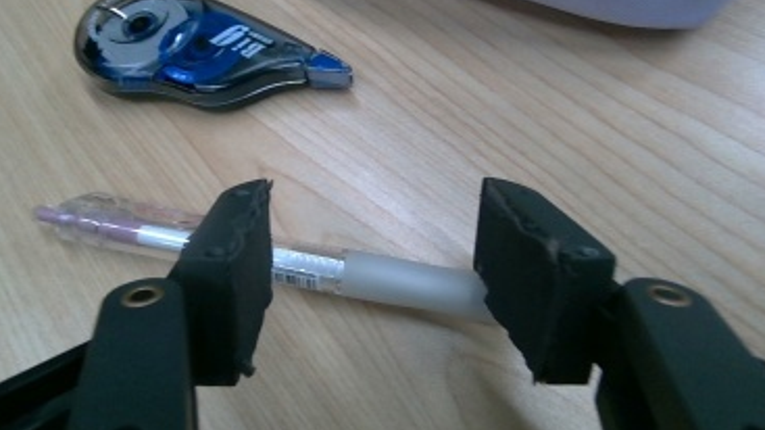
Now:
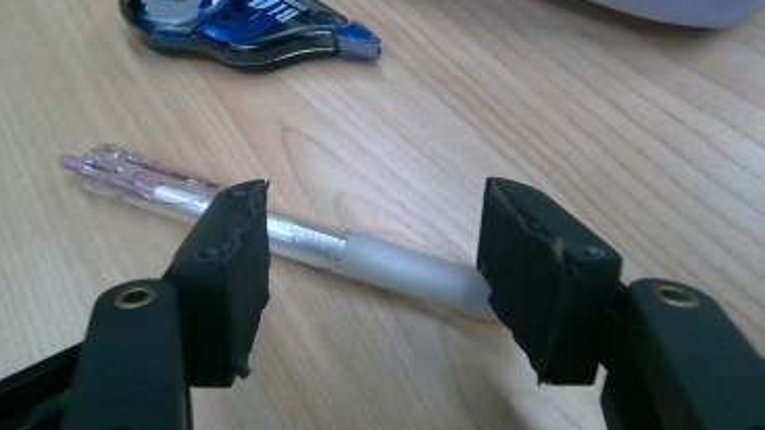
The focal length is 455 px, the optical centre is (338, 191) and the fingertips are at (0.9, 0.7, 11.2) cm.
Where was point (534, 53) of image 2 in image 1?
[510, 66]
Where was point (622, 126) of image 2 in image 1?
[606, 136]
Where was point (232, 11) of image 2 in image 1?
[194, 50]
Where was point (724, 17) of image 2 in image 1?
[696, 18]
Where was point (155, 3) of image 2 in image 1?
[112, 47]
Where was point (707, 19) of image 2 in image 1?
[680, 21]
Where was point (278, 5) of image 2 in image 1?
[242, 39]
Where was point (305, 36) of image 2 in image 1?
[273, 70]
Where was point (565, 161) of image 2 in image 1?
[553, 179]
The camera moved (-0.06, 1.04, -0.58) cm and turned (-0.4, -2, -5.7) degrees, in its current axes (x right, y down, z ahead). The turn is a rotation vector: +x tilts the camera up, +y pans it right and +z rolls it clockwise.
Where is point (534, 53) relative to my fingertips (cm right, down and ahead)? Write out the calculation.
Match in image 1: (510, 66)
Lens distortion: small
Corrected for the turn = (510, 66) rotated by (0.4, 2, 5.7) degrees = (541, 80)
Parallax in y = 80 - 53 = 27 px
Pixels from centre = 80 - 191 = -111 px
Depth = (focal length * move down - pixels from centre * move ahead) / parallax = (455 * 1.04 - (-111) * (-0.58)) / 27 = (473.2 - 64.38) / 27 = 408.82 / 27 = 15.1 cm
Right of the camera = (x - centre x) * depth / focal length = (534 - 338) * 15.1 / 455 = 6.5 cm
Down from the camera = (y - centre y) * depth / focal length = (53 - 191) * 15.1 / 455 = -4.6 cm
Offset = (right, down, depth) - fingertips = (6.5, -4.6, 15.1) - (0.9, 0.7, 11.2) = (5.6, -5.3, 3.9) cm
Would the fingertips close on that exact spot? no
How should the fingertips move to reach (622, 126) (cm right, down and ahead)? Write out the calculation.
Match in image 1: (606, 136)
Lens distortion: small
Corrected for the turn = (606, 136) rotated by (0.4, 2, 5.7) degrees = (632, 160)
Parallax in y = 160 - 126 = 34 px
Pixels from centre = 160 - 191 = -31 px
Depth = (focal length * move down - pixels from centre * move ahead) / parallax = (455 * 1.04 - (-31) * (-0.58)) / 34 = (473.2 - 17.98) / 34 = 455.22 / 34 = 13.4 cm
Right of the camera = (x - centre x) * depth / focal length = (622 - 338) * 13.4 / 455 = 8.4 cm
Down from the camera = (y - centre y) * depth / focal length = (126 - 191) * 13.4 / 455 = -1.9 cm
Offset = (right, down, depth) - fingertips = (8.4, -1.9, 13.4) - (0.9, 0.7, 11.2) = (7.5, -2.6, 2.2) cm
Would the fingertips close on that exact spot? no
